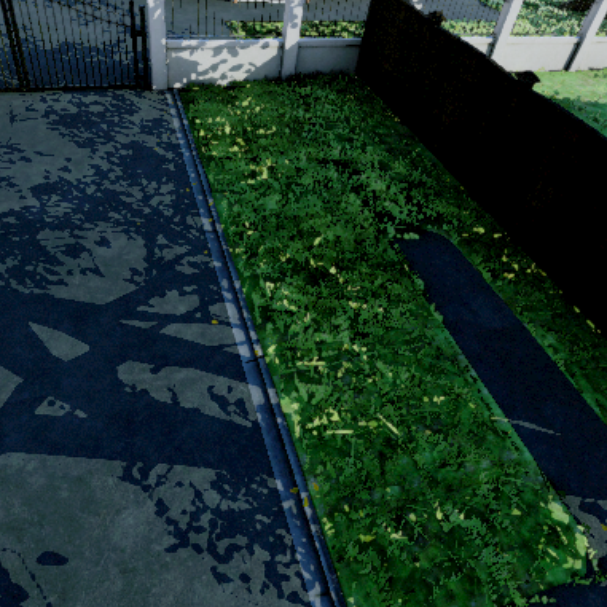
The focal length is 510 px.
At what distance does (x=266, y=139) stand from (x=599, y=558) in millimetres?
8968

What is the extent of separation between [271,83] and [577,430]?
1040 cm

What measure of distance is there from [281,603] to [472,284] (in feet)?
18.1

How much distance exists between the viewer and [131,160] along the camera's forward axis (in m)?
9.88

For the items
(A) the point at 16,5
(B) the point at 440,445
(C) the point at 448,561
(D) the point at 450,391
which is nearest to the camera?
(C) the point at 448,561

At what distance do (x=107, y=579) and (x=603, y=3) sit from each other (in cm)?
1822

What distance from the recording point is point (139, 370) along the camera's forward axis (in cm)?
675

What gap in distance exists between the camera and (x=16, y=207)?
8.46 metres

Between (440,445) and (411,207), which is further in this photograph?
(411,207)

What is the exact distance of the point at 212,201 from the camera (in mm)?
9297

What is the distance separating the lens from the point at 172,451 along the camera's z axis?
20.1ft

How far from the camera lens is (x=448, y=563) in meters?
5.76

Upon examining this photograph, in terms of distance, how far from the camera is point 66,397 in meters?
6.34

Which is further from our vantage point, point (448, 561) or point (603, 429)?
point (603, 429)

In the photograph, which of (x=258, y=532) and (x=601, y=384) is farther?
(x=601, y=384)

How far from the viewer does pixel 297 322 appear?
25.2 feet

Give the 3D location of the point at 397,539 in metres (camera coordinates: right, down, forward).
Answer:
(0.97, 2.44, 5.88)

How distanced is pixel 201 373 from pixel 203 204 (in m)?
3.71

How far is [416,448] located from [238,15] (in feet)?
52.4

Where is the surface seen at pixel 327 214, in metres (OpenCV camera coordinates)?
(0.43, -1.69, 9.34)

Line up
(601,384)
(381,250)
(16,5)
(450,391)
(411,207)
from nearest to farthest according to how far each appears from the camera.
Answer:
(450,391) < (601,384) < (381,250) < (411,207) < (16,5)

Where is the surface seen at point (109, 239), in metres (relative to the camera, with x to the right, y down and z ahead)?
(-3.27, -1.09, 8.27)

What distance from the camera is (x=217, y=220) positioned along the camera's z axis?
8949mm
